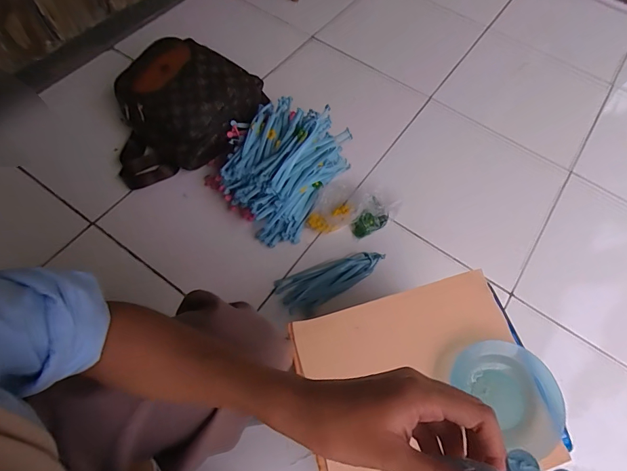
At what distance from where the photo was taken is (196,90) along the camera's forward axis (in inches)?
30.32

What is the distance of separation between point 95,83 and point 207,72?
0.349m

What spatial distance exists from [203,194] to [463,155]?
0.630 m

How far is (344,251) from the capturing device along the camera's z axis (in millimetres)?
817

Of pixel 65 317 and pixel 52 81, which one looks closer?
pixel 65 317

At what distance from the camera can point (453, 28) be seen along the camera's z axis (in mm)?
1231

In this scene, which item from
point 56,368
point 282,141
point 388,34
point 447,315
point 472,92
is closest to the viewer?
point 56,368

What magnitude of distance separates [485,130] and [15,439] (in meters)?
1.034

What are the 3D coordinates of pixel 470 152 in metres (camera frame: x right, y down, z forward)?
(0.387, -0.205, 0.944)

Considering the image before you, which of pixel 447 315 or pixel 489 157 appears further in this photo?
pixel 489 157

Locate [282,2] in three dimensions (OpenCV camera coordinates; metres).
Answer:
(-0.092, -0.685, 1.125)

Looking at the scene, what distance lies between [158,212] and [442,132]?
709 millimetres

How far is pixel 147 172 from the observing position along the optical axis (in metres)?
0.824

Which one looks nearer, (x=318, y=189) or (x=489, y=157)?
(x=318, y=189)

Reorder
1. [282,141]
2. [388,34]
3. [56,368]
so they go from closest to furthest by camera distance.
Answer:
[56,368]
[282,141]
[388,34]

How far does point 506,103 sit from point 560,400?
3.973ft

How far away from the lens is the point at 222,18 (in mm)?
1070

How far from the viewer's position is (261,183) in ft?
2.430

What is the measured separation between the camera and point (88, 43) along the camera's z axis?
3.075 feet

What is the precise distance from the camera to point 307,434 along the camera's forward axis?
228mm

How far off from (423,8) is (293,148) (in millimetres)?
776

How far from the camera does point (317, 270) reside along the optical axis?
0.770m

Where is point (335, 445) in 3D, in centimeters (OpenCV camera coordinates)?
(1.3, 12.1, 22.1)
